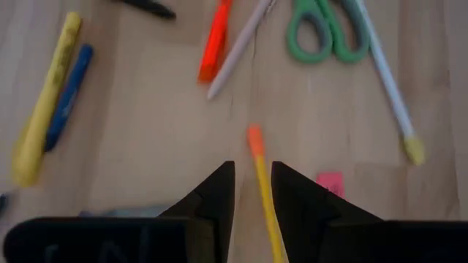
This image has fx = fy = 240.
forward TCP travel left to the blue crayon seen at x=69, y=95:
82 mm
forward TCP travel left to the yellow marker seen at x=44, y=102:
73 mm
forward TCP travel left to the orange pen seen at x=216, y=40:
113 mm
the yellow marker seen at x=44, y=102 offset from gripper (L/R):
152 mm left
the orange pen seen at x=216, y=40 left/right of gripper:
left
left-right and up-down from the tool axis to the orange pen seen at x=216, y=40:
26 mm left, 61 mm up
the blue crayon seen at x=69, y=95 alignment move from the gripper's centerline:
137 mm left, 22 mm up
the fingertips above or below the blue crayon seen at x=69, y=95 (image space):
below
